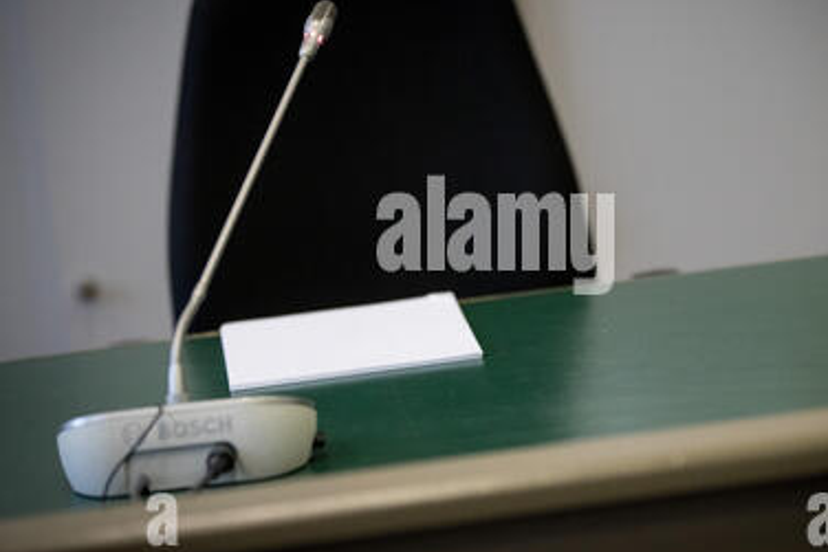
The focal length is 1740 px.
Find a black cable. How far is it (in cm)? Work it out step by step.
Location: (131, 451)
Opposite edges: (102, 498), (164, 405)
Apparent size = √((164 - 102)² + (498 - 405)²) = 112 px
True size ≈ 7.9 cm
Depth = focal length × true size / apparent size = 1740 × 7.9 / 112 = 122.7 cm
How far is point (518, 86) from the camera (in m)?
2.206
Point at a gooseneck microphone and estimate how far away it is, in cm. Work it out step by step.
Location: (199, 423)
Opposite edges: (159, 489), (335, 9)
Apparent size = √((335 - 159)² + (489 - 9)²) = 511 px
True size ≈ 36.7 cm
Depth = focal length × true size / apparent size = 1740 × 36.7 / 511 = 125.0 cm
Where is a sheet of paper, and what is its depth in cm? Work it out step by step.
Location: (346, 341)
Opposite edges: (225, 357), (470, 326)
Apparent size = √((470 - 225)² + (357 - 326)²) = 247 px
True size ≈ 24.1 cm
Depth = focal length × true size / apparent size = 1740 × 24.1 / 247 = 169.8 cm
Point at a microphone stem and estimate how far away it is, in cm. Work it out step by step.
Location: (223, 240)
Opposite edges: (166, 399), (302, 56)
Apparent size = √((302 - 166)² + (399 - 56)²) = 369 px
True size ≈ 28.5 cm
Depth = focal length × true size / apparent size = 1740 × 28.5 / 369 = 134.4 cm
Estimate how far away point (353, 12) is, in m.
2.202
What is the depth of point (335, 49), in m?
2.217
